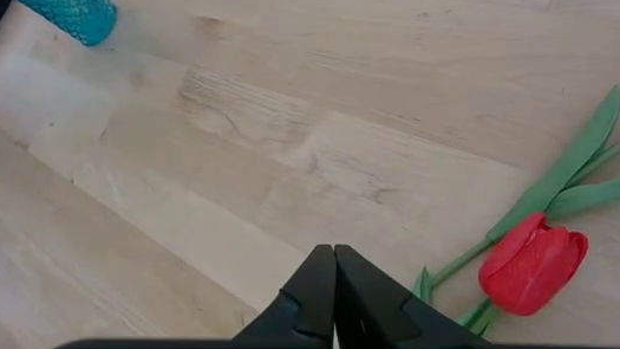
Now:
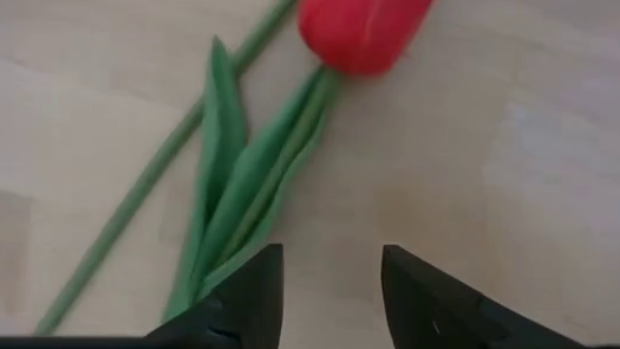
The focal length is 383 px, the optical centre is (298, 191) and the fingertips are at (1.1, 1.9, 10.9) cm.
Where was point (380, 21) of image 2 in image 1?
[531, 292]
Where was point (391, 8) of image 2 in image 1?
[539, 287]
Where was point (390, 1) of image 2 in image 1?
[537, 282]
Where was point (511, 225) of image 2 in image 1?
out of view
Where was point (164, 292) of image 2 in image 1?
out of view
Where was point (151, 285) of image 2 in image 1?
out of view
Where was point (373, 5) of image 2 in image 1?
[527, 283]
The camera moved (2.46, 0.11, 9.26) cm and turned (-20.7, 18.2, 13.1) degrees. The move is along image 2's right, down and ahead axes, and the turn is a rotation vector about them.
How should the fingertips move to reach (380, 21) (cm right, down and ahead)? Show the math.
In image 1: (531, 292)
Lens distortion: small
With the camera's turn undone = (531, 292) rotated by (20.7, -18.2, -13.1) degrees = (386, 112)
Shift in y = 112 - 21 = 91 px
Pixels from centre = 112 - 191 = -79 px
Depth = (focal length · move down - pixels from centre · move ahead) / shift = (383 · 0.11 - (-79) · 9.26) / 91 = (42.13 - (-731.54)) / 91 = 773.67 / 91 = 8.5 cm
Right of the camera = (x - centre x) · depth / focal length = (380 - 298) · 8.5 / 383 = 1.8 cm
Down from the camera = (y - centre y) · depth / focal length = (21 - 191) · 8.5 / 383 = -3.8 cm
From the fingertips = (right, down, depth) - fingertips = (1.8, -3.8, 8.5) - (1.1, 1.9, 10.9) = (0.7, -5.7, -2.4) cm
If I closed now, would that point be between the fingertips? no
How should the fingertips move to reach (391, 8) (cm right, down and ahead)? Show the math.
In image 1: (539, 287)
Lens distortion: small
With the camera's turn undone = (539, 287) rotated by (20.7, -18.2, -13.1) degrees = (391, 107)
Shift in y = 107 - 8 = 99 px
Pixels from centre = 107 - 191 = -84 px
Depth = (focal length · move down - pixels from centre · move ahead) / shift = (383 · 0.11 - (-84) · 9.26) / 99 = (42.13 - (-777.84)) / 99 = 819.97 / 99 = 8.3 cm
Right of the camera = (x - centre x) · depth / focal length = (391 - 298) · 8.3 / 383 = 2.0 cm
Down from the camera = (y - centre y) · depth / focal length = (8 - 191) · 8.3 / 383 = -4.0 cm
From the fingertips = (right, down, depth) - fingertips = (2.0, -4.0, 8.3) - (1.1, 1.9, 10.9) = (0.9, -5.9, -2.6) cm
If I closed now, would that point be between the fingertips? no
